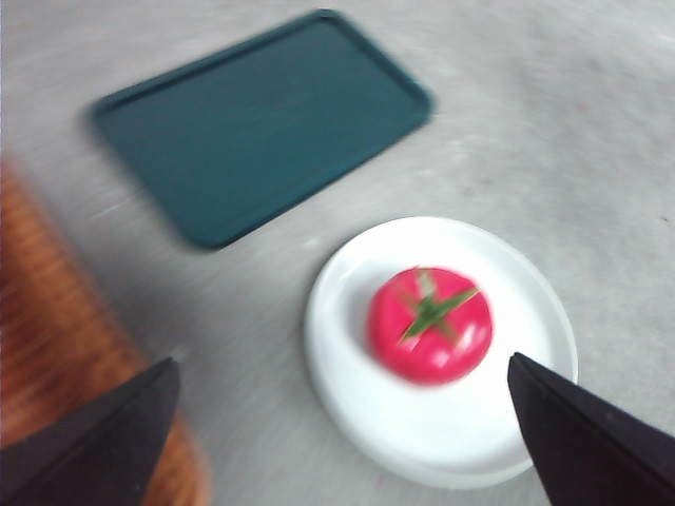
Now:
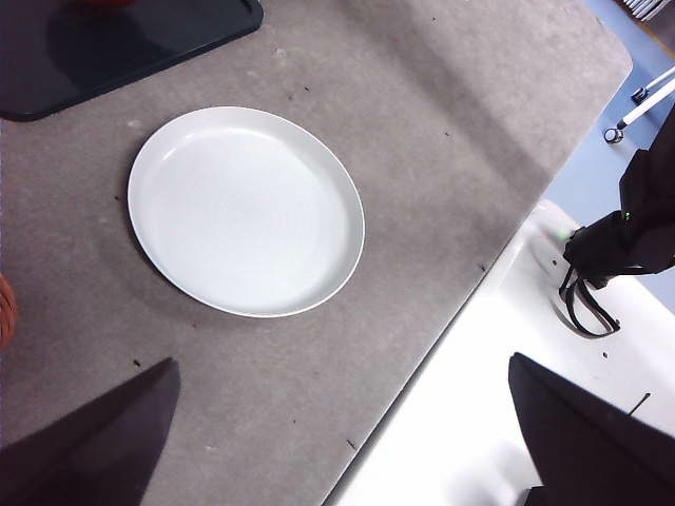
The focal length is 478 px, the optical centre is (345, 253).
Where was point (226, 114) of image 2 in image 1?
[404, 225]
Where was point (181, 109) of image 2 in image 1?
[359, 221]
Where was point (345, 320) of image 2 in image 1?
hidden
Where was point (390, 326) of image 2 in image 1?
hidden
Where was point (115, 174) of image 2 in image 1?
[294, 302]
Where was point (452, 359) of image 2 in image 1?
out of view
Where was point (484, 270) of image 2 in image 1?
out of view
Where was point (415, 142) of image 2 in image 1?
[624, 233]
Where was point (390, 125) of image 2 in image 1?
[591, 215]
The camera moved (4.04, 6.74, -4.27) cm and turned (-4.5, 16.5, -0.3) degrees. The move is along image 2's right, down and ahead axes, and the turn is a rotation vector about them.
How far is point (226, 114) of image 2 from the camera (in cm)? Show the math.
Same point in image 1: (404, 225)
Lens distortion: small
Without the rotation = (404, 225) rotated by (4.5, -16.5, 0.3) degrees = (265, 186)
Disparity in y = 186 − 114 = 72 px
Pixels from centre = 186 − 253 = -67 px
Depth = (focal length × move down − pixels from centre × move ahead) ÷ disparity = (478 × 6.74 − (-67) × (-4.27)) ÷ 72 = (3221.72 − 286.09) ÷ 72 = 2935.63 ÷ 72 = 40.8 cm
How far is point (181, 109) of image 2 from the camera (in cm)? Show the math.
Same point in image 1: (359, 221)
Lens distortion: small
Without the rotation = (359, 221) rotated by (4.5, -16.5, 0.3) degrees = (218, 181)
Disparity in y = 181 − 109 = 72 px
Pixels from centre = 181 − 253 = -72 px
Depth = (focal length × move down − pixels from centre × move ahead) ÷ disparity = (478 × 6.74 − (-72) × (-4.27)) ÷ 72 = (3221.72 − 307.44) ÷ 72 = 2914.28 ÷ 72 = 40.5 cm
